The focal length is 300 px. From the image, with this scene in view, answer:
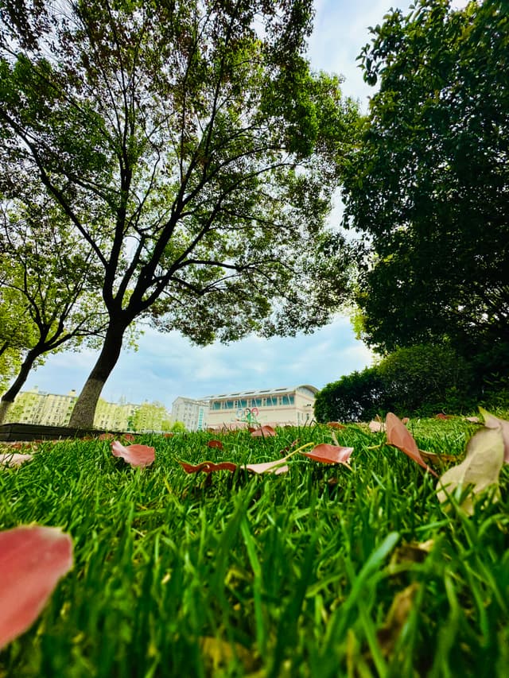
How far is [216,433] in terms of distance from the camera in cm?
305

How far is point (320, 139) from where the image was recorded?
9625 mm

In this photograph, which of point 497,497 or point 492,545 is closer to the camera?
point 492,545

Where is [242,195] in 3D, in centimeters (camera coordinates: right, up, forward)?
(-43, 494, 1022)

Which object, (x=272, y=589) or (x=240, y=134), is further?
(x=240, y=134)

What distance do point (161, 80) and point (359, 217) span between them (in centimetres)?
700

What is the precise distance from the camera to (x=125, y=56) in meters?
8.20

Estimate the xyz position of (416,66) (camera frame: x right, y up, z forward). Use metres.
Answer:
(2.99, 5.04, 5.47)

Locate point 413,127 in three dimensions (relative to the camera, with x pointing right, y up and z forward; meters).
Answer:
(3.05, 4.07, 5.69)

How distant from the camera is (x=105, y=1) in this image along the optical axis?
7.19 m

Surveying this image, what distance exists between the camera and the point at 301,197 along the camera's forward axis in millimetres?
10797

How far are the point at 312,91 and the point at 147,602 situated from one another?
38.7 feet

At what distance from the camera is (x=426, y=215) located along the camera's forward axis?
6.47 metres

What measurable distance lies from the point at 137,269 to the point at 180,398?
67.0 meters

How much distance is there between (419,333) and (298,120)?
690cm

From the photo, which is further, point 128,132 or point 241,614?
point 128,132

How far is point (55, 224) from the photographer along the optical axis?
1077cm

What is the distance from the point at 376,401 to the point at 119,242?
9909 mm

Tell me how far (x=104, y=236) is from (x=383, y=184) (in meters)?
9.56

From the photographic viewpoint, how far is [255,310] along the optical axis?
42.4 ft

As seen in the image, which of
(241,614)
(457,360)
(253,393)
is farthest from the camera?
(253,393)

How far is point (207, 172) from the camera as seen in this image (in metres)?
9.58

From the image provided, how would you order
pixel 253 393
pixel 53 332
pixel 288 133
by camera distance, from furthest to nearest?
pixel 253 393, pixel 53 332, pixel 288 133
